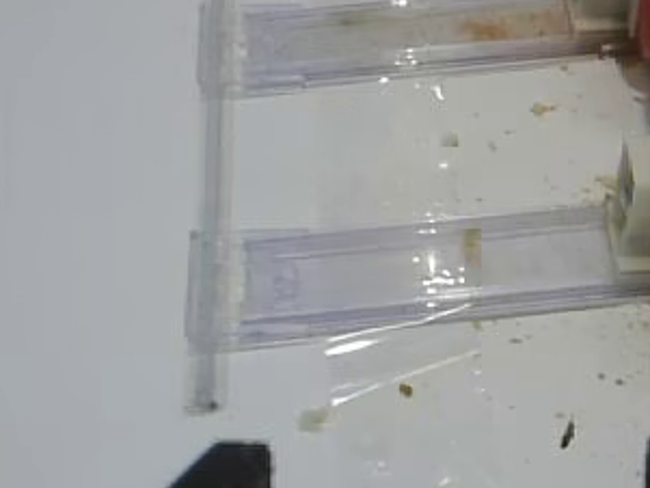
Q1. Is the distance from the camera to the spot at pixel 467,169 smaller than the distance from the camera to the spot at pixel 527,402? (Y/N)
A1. N.

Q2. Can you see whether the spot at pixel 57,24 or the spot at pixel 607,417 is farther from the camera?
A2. spot at pixel 57,24

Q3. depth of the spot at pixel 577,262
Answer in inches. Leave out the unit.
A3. 14.3

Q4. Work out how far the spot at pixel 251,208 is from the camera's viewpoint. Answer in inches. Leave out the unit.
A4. 15.6

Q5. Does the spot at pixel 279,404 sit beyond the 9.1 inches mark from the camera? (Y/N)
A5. Y.

